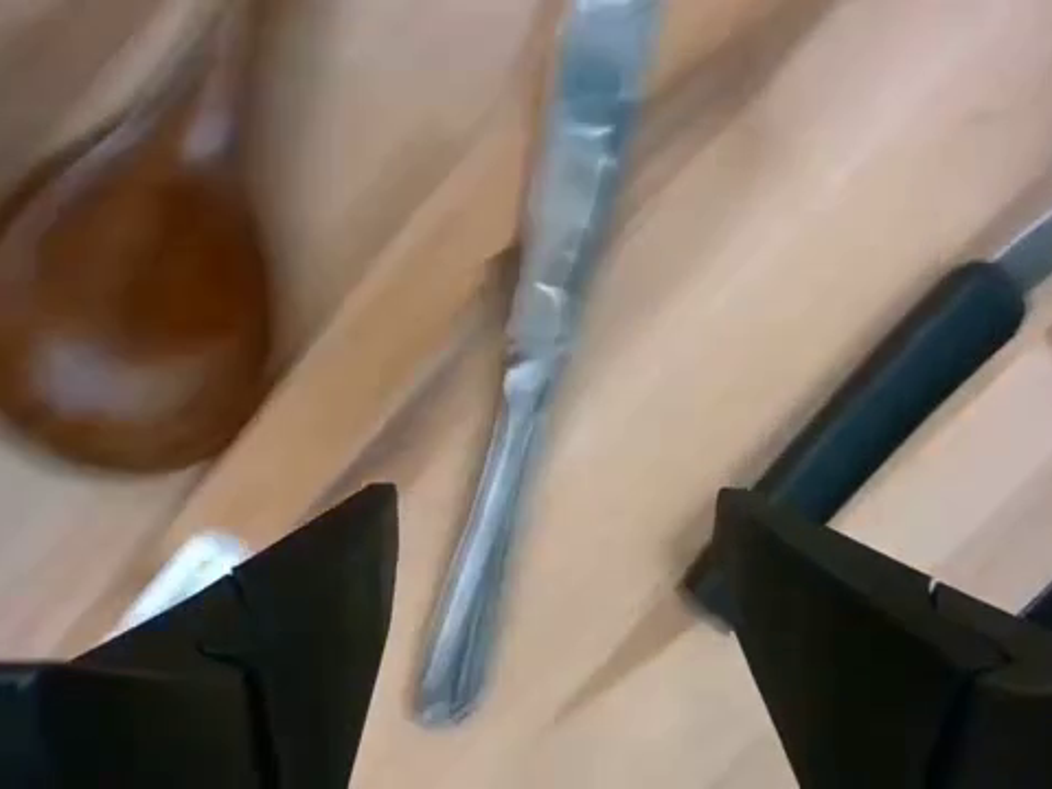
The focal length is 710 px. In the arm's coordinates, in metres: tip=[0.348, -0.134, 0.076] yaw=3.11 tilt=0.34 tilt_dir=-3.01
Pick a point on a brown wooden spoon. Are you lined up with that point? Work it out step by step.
Brown wooden spoon: pixel (115, 329)
Going straight down, the gripper lands at: (439, 401)
Offset right in the picture ≈ -0.067 m
Offset up in the picture ≈ 0.024 m
Picture right, in the arm's axes = (cos(yaw), sin(yaw)) = (cos(3.11), sin(3.11)) = (-1.000, 0.032)
Picture up, in the arm's axes = (-sin(yaw), cos(yaw)) = (-0.032, -1.000)
Move = offset right × picture right + offset up × picture up = -0.067 × (-1.000, 0.032) + 0.024 × (-0.032, -1.000) = (0.066, -0.026) m
New position = tip + move = (0.348, -0.134) + (0.066, -0.026) = (0.414, -0.160) m
Distance to move = √(0.066² + (-0.026)²) = 0.071 m
Lined up (within 0.02 m)? 0.071 ≥ 0.02, so no
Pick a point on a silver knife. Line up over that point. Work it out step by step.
Silver knife: pixel (529, 349)
Going straight down, the gripper lands at: (439, 401)
Offset right in the picture ≈ 0.023 m
Offset up in the picture ≈ 0.012 m
Picture right, in the arm's axes = (cos(yaw), sin(yaw)) = (cos(3.11), sin(3.11)) = (-1.000, 0.032)
Picture up, in the arm's axes = (-sin(yaw), cos(yaw)) = (-0.032, -1.000)
Move = offset right × picture right + offset up × picture up = 0.023 × (-1.000, 0.032) + 0.012 × (-0.032, -1.000) = (-0.023, -0.011) m
New position = tip + move = (0.348, -0.134) + (-0.023, -0.011) = (0.325, -0.145) m
Distance to move = √((-0.023)² + (-0.011)²) = 0.025 m
Lined up before the move (within 0.02 m)? 0.025 ≥ 0.02, so no
